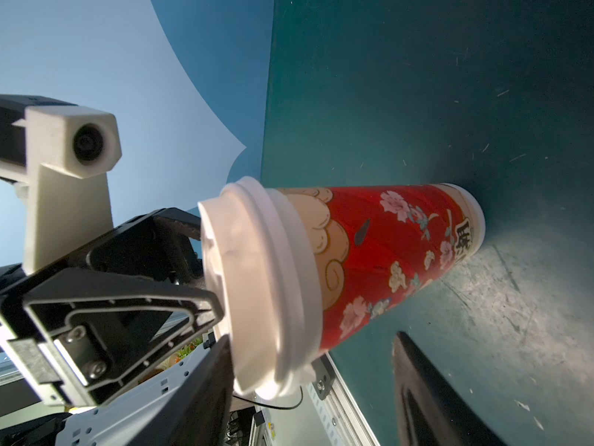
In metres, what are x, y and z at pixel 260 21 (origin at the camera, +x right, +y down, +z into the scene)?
(-0.061, -0.317, 0.415)

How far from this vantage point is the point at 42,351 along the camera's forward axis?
0.118 metres

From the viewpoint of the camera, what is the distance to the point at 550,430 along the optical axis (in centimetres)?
15.6

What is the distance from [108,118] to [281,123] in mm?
321

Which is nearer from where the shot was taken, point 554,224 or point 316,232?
point 316,232

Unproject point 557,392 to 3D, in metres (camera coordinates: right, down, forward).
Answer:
(0.160, 0.097, 0.151)

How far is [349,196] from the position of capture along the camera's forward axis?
4.64 inches

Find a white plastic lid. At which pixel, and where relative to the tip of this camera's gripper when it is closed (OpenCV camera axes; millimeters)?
[255,286], offset (-18, -28, -12)

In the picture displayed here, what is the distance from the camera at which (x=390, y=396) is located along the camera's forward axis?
278 mm

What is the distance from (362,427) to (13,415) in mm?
424

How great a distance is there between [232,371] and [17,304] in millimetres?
105

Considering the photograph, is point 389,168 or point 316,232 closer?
point 316,232

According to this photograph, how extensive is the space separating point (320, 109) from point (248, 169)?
0.973ft

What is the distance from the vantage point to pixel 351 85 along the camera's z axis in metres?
0.267

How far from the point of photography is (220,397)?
0.086 meters

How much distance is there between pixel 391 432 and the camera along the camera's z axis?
0.930 feet

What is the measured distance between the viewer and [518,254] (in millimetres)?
158

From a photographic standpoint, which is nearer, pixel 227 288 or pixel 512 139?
pixel 227 288
